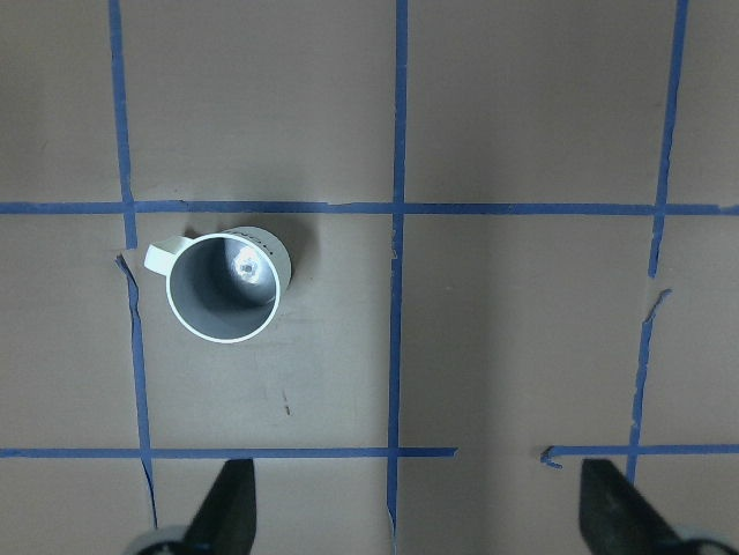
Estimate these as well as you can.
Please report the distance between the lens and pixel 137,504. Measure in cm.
Around 52.9 centimeters.
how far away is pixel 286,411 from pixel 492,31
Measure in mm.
Around 390 millimeters.
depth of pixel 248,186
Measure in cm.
I'd estimate 47.7 centimeters.
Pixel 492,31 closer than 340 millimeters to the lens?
no
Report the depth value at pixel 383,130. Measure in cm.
Looks like 47.0 centimeters.
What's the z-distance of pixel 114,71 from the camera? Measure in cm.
I'd estimate 45.5 centimeters.
